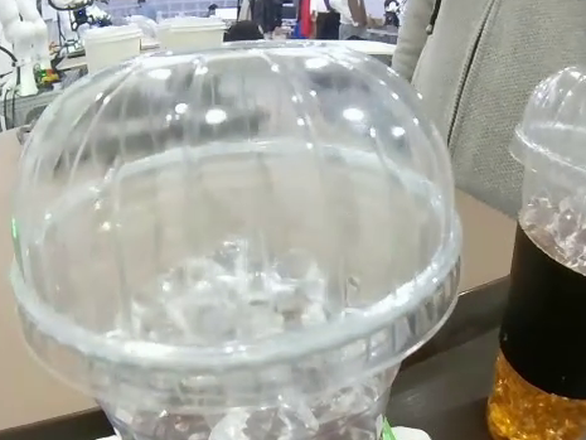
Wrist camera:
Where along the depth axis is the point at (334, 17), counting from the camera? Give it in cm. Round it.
519 centimetres.

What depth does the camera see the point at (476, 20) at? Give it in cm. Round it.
47 centimetres.

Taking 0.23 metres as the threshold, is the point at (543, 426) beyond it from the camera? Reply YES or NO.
NO.

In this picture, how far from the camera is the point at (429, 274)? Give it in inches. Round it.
3 inches.

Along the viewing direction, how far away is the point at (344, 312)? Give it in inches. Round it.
3 inches.

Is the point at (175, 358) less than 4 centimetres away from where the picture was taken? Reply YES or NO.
NO.

